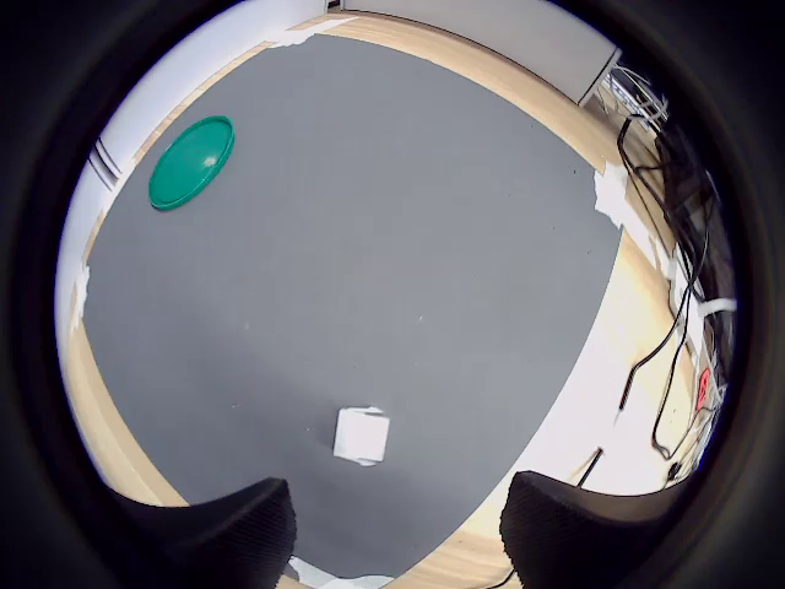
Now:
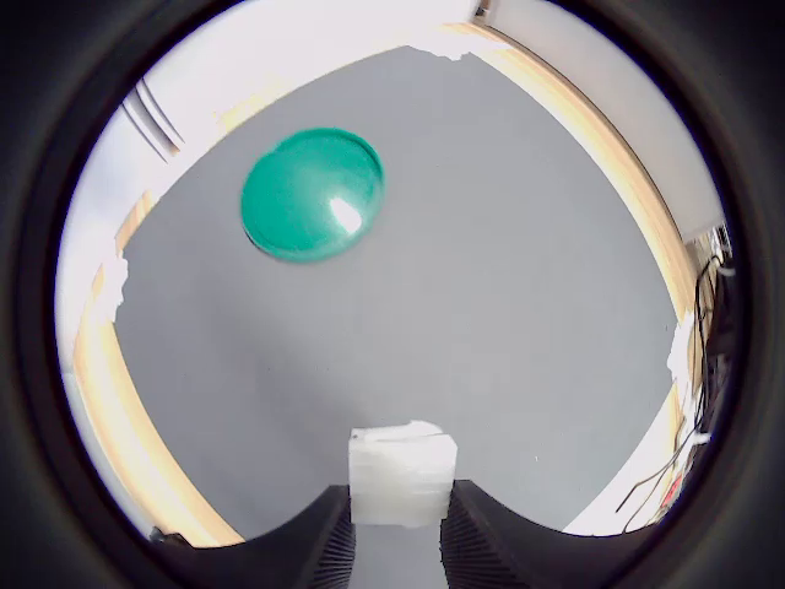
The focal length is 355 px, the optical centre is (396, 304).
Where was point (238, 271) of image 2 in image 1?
[148, 231]
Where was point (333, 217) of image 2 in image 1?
[201, 168]
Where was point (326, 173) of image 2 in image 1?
[200, 145]
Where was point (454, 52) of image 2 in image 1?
[301, 38]
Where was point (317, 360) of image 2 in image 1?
[193, 269]
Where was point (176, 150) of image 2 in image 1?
[117, 180]
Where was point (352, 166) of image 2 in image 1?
[215, 134]
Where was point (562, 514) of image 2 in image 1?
[523, 411]
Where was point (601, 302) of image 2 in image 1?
[456, 154]
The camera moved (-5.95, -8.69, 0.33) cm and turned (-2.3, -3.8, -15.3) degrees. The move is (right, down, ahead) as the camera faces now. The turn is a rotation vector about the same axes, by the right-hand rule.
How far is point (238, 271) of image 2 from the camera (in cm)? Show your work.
Match in image 1: (148, 231)
Lens distortion: too large to triangulate
Depth by eye ~ 17.9 cm
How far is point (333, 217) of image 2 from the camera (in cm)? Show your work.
Match in image 1: (201, 168)
Lens distortion: too large to triangulate
Depth by eye ~ 18.2 cm
